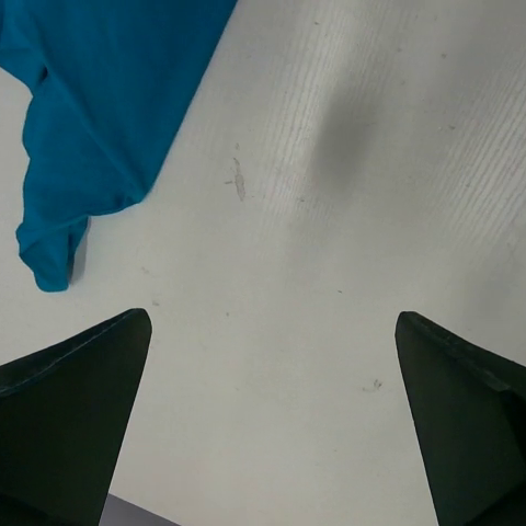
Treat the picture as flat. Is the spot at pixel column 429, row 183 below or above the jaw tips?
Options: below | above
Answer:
above
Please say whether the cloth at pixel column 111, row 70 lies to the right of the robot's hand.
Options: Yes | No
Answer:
No
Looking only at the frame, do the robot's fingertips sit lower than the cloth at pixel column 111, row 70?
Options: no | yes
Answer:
yes
